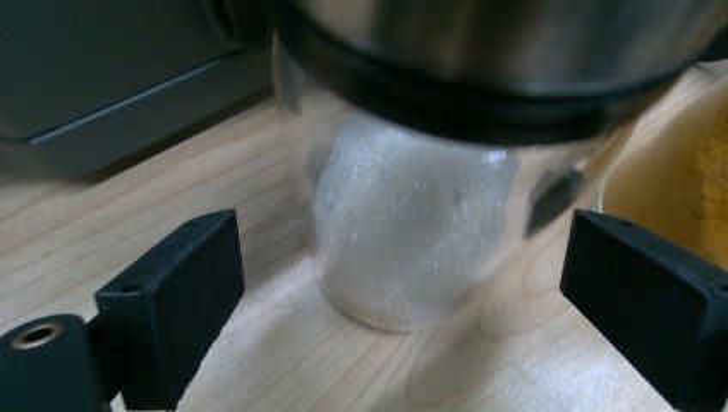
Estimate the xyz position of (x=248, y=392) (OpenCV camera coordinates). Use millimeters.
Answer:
(-40, 64, 127)

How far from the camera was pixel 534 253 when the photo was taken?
15.1cm

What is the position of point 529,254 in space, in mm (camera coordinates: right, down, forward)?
(67, 20, 151)

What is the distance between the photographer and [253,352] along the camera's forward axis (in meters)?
0.131

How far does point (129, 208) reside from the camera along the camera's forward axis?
0.480 ft

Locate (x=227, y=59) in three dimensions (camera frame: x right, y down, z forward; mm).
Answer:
(-53, -57, 144)

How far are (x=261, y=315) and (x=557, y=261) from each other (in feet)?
0.386

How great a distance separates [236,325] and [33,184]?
0.341ft

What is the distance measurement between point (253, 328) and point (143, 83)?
0.314 ft

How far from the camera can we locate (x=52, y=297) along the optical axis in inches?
4.99

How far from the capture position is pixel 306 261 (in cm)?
14.5

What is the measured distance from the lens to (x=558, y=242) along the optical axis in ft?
0.504

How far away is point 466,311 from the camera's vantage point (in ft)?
0.468

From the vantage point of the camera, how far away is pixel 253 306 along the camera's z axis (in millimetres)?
138

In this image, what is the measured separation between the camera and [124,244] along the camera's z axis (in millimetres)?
138
